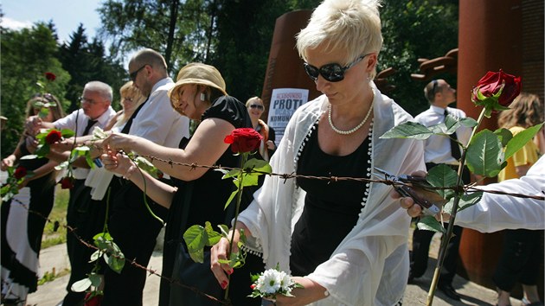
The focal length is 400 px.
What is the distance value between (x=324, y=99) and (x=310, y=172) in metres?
0.38

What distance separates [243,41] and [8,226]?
17758 mm

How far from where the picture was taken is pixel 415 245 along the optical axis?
4.32 m

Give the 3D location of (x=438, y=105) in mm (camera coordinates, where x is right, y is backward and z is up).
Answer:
(1934, -4668, 550)

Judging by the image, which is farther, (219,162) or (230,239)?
(219,162)

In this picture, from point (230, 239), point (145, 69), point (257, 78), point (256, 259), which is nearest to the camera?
point (230, 239)

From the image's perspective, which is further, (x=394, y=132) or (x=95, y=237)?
(x=95, y=237)

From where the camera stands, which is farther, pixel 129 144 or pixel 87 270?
pixel 87 270

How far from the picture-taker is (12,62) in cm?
2698

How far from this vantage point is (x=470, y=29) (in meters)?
4.49

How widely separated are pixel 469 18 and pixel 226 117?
12.5 feet

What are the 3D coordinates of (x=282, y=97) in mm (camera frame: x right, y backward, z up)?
(143, -5758, 804)

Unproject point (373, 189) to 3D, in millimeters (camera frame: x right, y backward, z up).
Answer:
(368, -1461, -134)

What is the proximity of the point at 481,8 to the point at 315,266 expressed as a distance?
12.8 ft

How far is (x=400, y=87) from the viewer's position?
18.4 m

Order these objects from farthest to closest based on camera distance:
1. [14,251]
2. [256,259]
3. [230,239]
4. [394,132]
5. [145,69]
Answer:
1. [14,251]
2. [145,69]
3. [256,259]
4. [230,239]
5. [394,132]

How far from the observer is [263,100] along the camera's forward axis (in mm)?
6516

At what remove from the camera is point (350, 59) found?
4.73 feet

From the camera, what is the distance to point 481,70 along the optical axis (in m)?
4.33

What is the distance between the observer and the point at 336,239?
63.3 inches

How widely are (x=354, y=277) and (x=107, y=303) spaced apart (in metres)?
1.71

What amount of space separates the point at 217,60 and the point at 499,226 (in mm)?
18824

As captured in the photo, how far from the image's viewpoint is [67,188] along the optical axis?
8.16 feet
